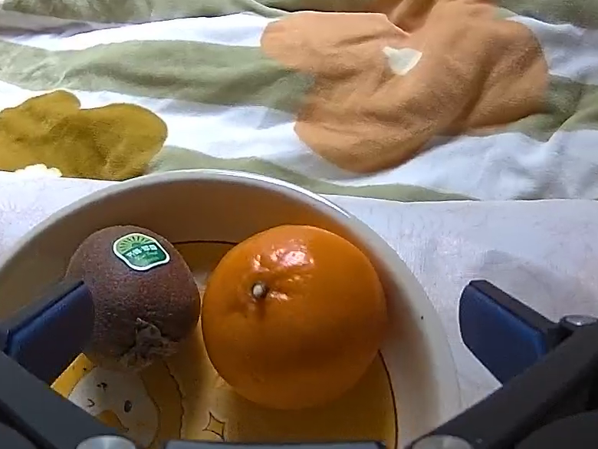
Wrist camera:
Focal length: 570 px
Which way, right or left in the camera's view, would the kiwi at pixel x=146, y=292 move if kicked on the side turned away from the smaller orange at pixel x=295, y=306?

right

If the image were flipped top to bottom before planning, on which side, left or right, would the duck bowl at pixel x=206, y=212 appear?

left

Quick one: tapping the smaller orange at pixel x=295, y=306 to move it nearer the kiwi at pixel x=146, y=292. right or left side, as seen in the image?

right

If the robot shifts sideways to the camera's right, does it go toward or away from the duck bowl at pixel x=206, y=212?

away from

